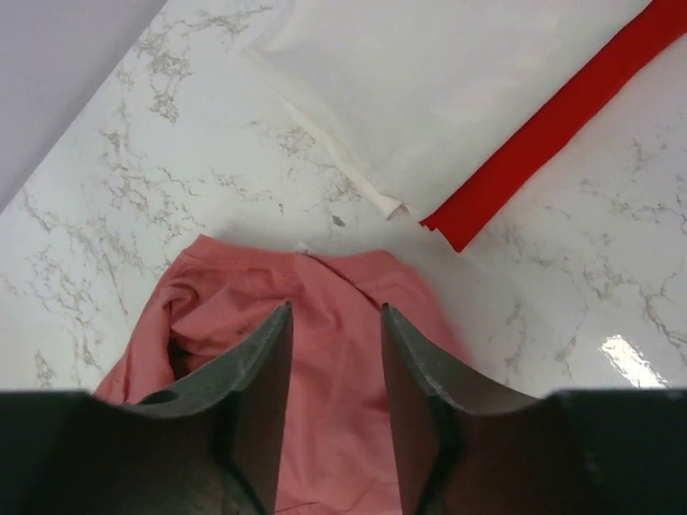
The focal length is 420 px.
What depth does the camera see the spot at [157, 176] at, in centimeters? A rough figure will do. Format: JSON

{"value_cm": 42}

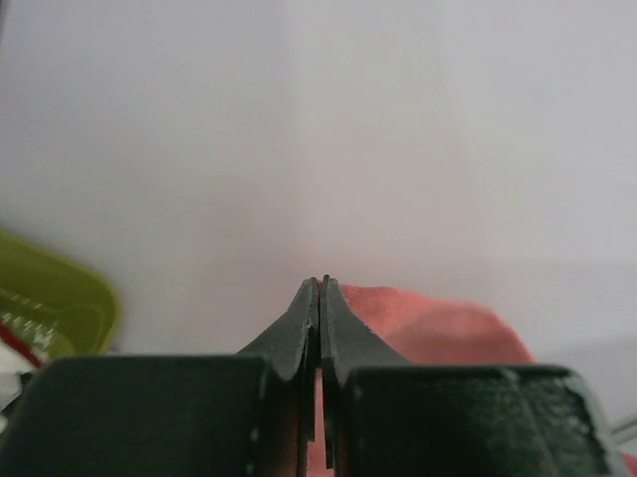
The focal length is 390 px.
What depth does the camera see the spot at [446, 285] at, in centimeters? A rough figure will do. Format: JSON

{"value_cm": 58}

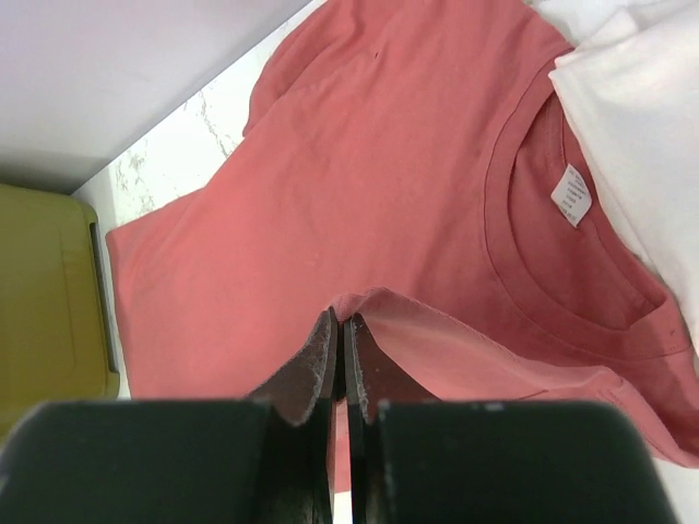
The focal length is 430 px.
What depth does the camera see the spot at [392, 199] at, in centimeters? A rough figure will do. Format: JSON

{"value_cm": 36}

